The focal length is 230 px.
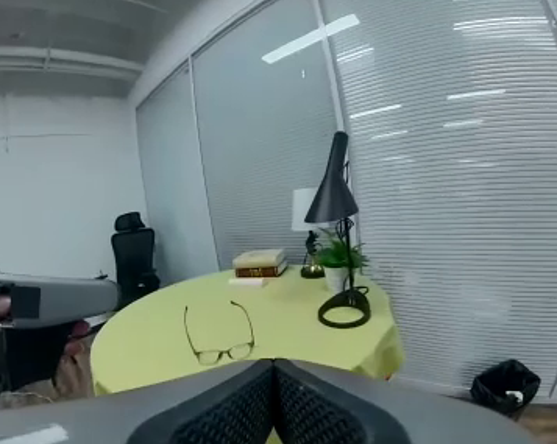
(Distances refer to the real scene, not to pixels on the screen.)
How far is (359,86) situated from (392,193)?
21.42 inches

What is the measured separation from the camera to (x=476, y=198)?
2.689 feet

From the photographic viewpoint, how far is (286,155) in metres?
1.32

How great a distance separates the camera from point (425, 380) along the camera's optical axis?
99.5cm

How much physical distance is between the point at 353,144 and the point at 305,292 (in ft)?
2.45

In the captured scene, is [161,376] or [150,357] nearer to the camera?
[161,376]

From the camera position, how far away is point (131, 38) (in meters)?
2.25

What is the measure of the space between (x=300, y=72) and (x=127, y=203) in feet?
7.23

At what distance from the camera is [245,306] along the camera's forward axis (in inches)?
30.08

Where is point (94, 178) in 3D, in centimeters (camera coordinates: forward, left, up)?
(208.9, 192.3, 48.9)

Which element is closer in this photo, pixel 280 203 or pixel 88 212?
pixel 280 203

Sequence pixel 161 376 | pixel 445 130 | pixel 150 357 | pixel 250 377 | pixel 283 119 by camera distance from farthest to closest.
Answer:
pixel 283 119 > pixel 445 130 > pixel 150 357 > pixel 161 376 > pixel 250 377

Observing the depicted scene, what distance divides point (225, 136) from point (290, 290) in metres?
1.19

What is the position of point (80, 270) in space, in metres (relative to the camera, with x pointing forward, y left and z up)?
(1.919, 1.999, -0.456)

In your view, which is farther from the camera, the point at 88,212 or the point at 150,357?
the point at 88,212

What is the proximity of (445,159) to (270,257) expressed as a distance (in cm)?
88.4

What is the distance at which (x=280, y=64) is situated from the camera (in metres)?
1.25

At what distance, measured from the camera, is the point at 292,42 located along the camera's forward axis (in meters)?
1.19

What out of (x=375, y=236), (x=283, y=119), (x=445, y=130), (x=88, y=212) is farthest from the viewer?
(x=88, y=212)

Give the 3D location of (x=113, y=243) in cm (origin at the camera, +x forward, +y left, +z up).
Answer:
(215.3, 172.9, -20.6)

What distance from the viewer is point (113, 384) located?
1.261ft

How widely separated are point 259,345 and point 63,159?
8.806ft

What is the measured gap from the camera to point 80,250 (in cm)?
194.2
